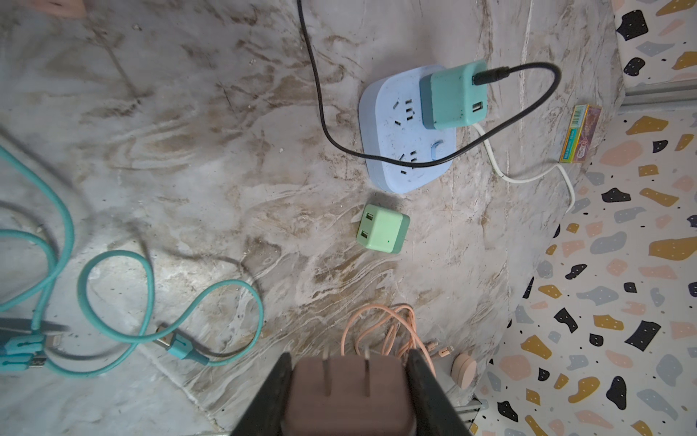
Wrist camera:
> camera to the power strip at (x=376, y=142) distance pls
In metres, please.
0.211 metres
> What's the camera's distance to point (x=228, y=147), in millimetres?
181 millimetres
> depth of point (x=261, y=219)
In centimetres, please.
20.7 centimetres
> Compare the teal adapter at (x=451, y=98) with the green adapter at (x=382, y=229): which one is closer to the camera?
the teal adapter
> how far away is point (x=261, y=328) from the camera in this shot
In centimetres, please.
23.7 centimetres
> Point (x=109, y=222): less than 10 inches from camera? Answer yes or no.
yes
